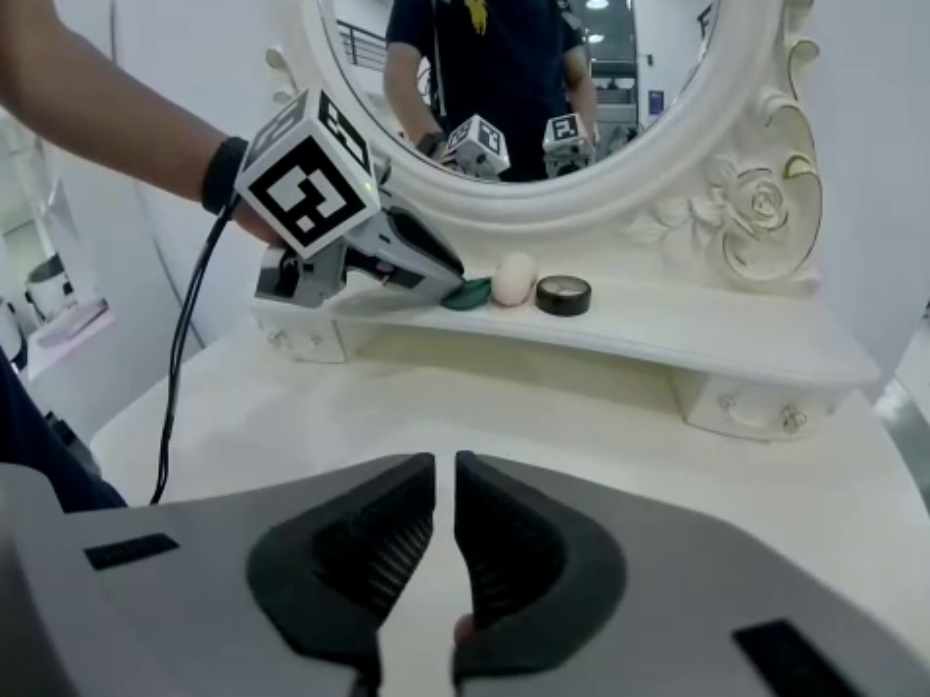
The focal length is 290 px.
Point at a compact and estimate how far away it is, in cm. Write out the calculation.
Location: (560, 298)
Endpoints: (535, 295), (590, 295)
Span in the image = 590 - 535 = 55 px
Real span: about 4.7 cm
Depth = focal length * real span / span in the image = 290 * 4.7 / 55 = 24.8 cm
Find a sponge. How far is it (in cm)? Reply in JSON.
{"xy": [515, 278], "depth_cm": 25.7}
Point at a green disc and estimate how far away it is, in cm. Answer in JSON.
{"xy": [472, 294], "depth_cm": 27.4}
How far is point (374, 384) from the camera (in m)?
0.332
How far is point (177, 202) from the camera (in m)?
0.652
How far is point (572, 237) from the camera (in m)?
0.291
